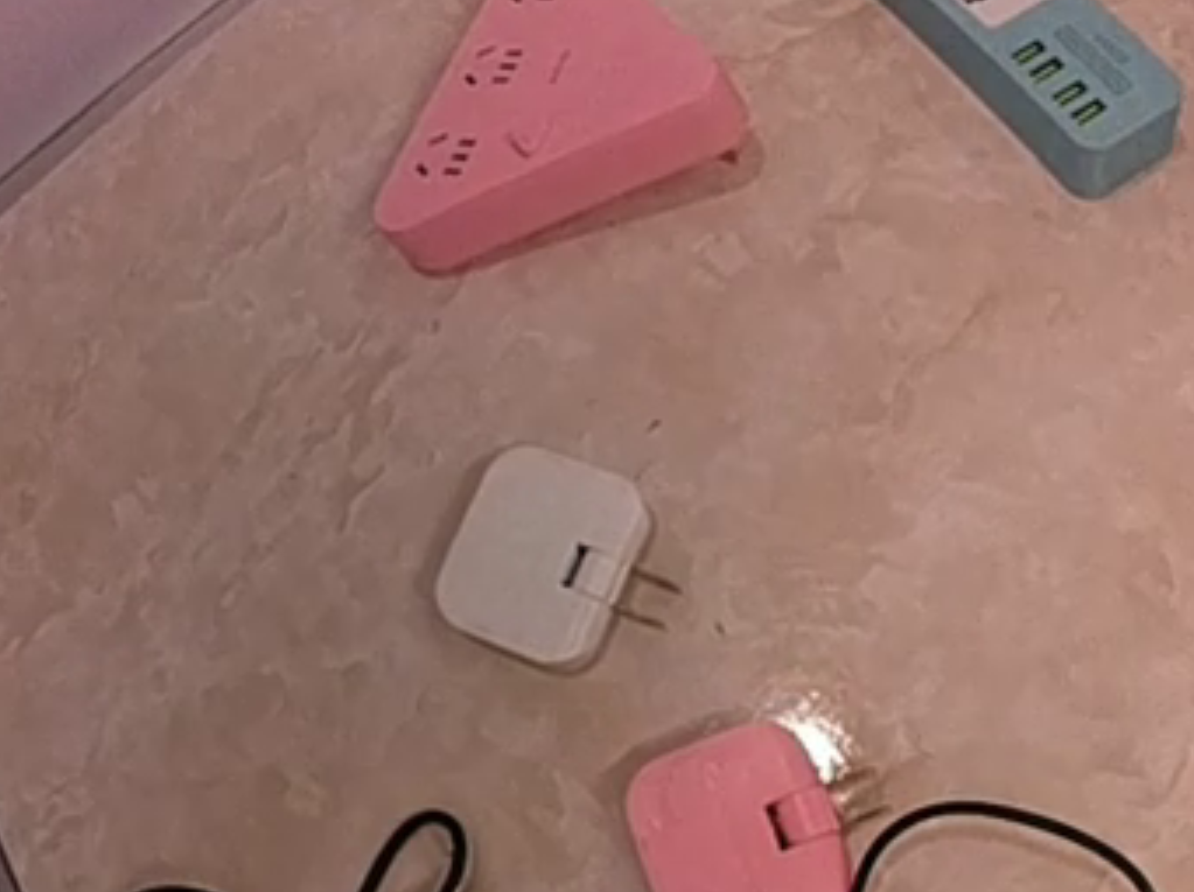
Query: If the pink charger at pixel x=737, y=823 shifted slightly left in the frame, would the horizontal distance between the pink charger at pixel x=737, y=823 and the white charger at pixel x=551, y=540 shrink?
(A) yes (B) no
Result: A
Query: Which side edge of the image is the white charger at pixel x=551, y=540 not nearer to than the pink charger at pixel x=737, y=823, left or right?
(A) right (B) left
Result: A
